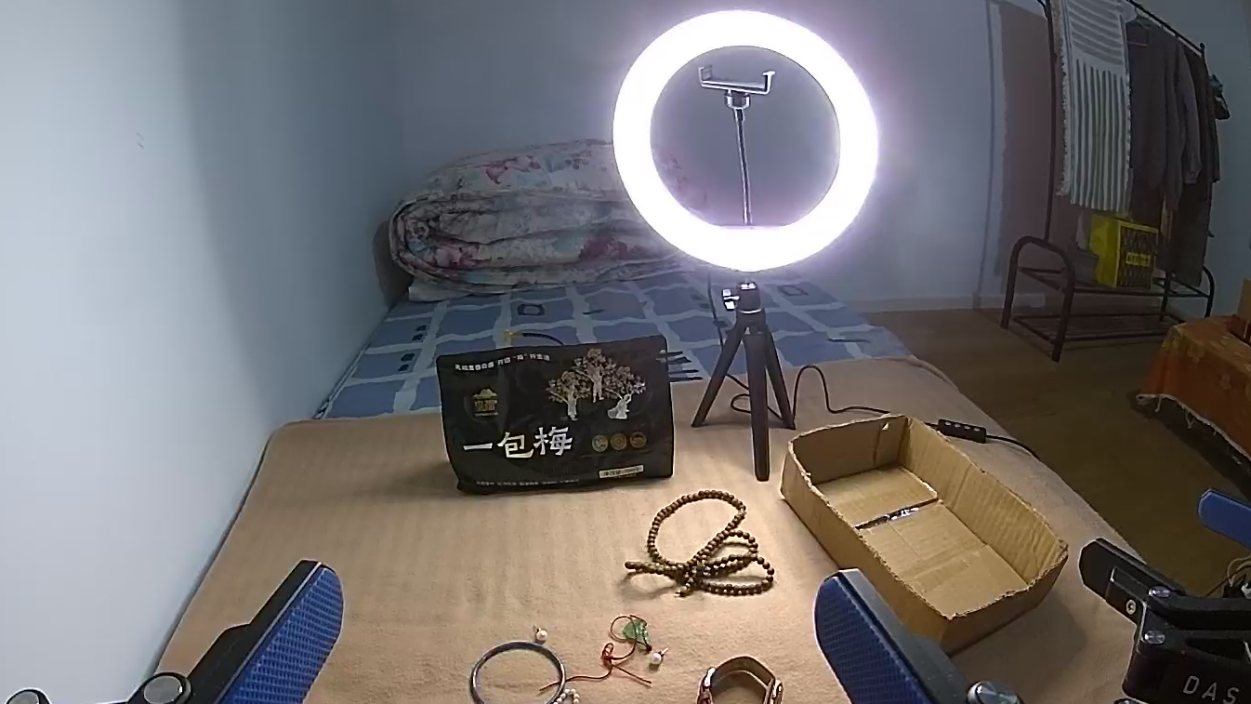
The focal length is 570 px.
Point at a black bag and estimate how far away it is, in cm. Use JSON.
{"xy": [532, 414], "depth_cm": 58.3}
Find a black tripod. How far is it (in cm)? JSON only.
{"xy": [754, 334], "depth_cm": 58.1}
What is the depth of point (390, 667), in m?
0.398
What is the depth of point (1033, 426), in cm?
117.2
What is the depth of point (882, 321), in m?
1.889
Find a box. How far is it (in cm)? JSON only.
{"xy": [954, 552], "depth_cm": 43.0}
